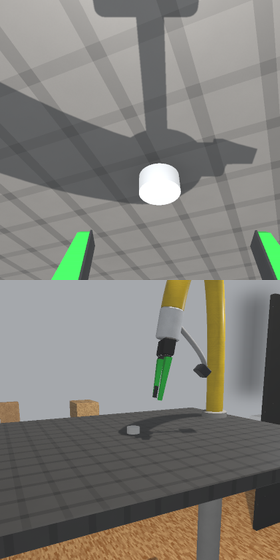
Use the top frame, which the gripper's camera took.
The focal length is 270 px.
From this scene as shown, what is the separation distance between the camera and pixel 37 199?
0.263 metres

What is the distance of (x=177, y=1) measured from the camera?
14.5 cm

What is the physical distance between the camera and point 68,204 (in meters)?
0.269

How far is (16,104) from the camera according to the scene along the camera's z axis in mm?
191

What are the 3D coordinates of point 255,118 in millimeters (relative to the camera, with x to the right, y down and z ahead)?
(85, -16, 196)

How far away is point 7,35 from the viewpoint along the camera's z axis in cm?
15.9

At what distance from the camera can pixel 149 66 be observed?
17.0 cm

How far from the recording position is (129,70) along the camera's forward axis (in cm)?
17.2

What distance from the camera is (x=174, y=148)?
0.709 ft

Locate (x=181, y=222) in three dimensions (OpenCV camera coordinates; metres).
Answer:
(0.045, 0.089, 0.289)

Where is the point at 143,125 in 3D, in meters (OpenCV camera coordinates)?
(0.003, -0.011, 0.201)

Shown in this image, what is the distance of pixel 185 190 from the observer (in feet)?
0.828
